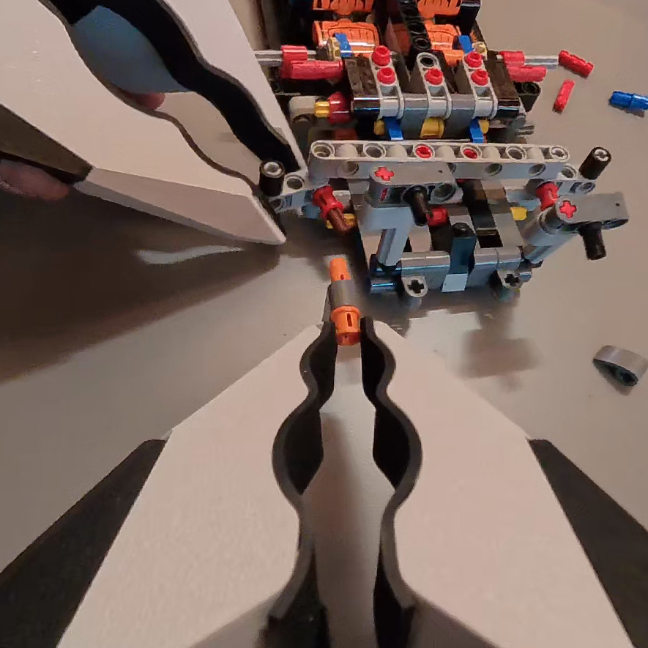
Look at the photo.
So how far away from us is pixel 635,239 in this picture? Estimated at 21.7 cm.
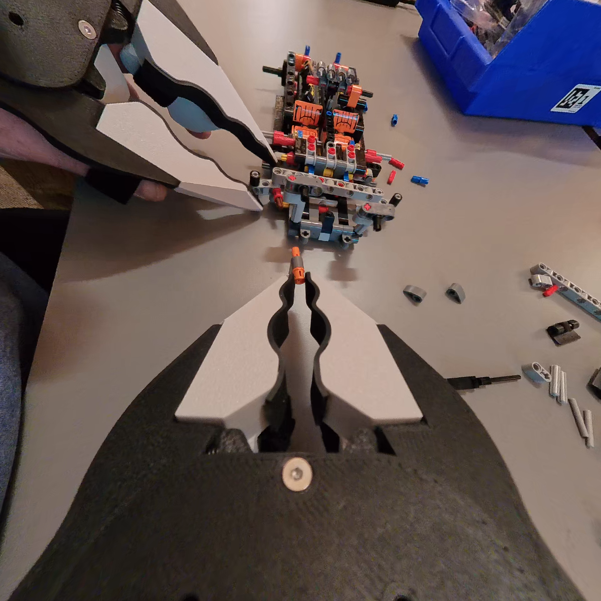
So how far away from us is pixel 598,485 in this picture? Estimated at 15.8 cm.
